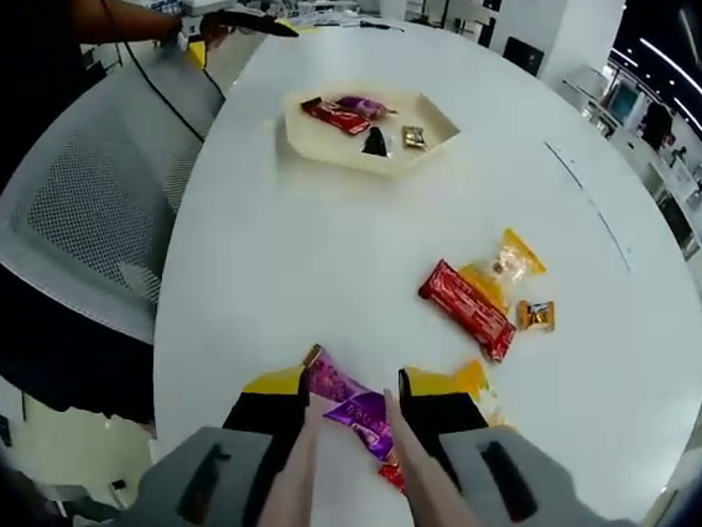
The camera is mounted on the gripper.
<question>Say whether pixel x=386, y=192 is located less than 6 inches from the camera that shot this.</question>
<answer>no</answer>
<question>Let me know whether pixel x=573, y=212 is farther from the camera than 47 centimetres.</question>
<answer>no</answer>
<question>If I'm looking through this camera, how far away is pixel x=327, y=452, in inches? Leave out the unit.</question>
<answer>5.2</answer>
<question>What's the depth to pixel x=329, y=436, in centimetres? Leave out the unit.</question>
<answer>13.7</answer>
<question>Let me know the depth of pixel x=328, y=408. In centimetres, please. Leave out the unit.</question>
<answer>13.2</answer>
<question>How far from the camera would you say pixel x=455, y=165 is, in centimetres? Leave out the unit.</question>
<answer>27.5</answer>
